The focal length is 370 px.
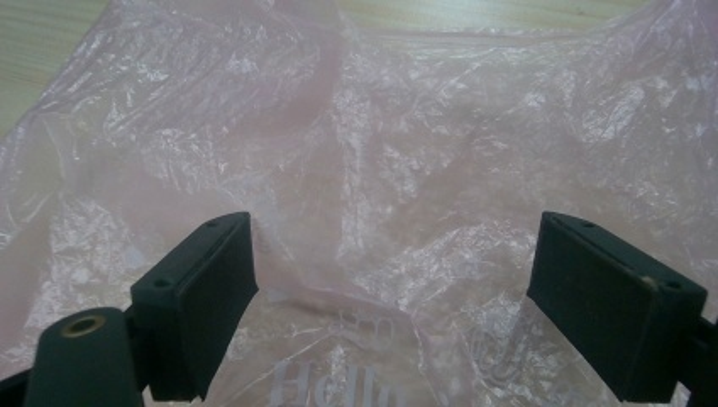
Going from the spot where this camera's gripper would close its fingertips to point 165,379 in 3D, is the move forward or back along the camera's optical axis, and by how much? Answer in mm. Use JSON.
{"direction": "back", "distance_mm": 47}

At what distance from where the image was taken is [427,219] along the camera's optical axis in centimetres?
13.0

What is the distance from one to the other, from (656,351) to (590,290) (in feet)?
0.048

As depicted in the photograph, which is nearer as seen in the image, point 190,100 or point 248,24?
point 190,100

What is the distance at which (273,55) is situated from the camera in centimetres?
16.7

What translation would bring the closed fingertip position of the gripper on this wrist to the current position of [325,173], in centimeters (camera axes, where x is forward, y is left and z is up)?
(2.5, 2.1, 1.8)

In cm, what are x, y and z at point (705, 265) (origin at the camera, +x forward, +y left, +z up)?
(11.8, -11.2, -2.0)

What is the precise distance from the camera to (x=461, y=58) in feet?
0.520

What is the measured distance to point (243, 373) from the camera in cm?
11.1

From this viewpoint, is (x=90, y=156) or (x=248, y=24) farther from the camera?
(x=248, y=24)

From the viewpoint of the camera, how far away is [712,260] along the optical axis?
0.387 ft

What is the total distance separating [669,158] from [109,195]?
8.22 inches

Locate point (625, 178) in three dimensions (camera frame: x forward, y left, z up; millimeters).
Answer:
(131, -96, 9)

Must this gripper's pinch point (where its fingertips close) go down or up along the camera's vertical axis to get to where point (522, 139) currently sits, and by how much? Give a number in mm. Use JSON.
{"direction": "up", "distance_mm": 31}

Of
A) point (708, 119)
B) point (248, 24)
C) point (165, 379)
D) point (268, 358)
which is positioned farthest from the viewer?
point (248, 24)

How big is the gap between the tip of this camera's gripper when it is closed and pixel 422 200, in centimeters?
2.6

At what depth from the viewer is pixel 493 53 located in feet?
0.520

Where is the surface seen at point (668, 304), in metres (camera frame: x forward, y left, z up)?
(0.061, -0.051, -0.017)

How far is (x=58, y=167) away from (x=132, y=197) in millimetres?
38

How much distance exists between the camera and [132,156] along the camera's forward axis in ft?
0.478

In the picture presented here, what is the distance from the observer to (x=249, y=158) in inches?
5.61

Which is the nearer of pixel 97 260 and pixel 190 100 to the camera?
pixel 97 260

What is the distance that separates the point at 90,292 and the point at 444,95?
0.484 ft

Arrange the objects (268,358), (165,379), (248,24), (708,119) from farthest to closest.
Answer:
(248,24), (708,119), (268,358), (165,379)

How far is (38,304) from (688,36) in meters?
0.271

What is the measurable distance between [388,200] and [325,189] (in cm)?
2.3

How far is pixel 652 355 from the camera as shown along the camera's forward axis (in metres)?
0.064
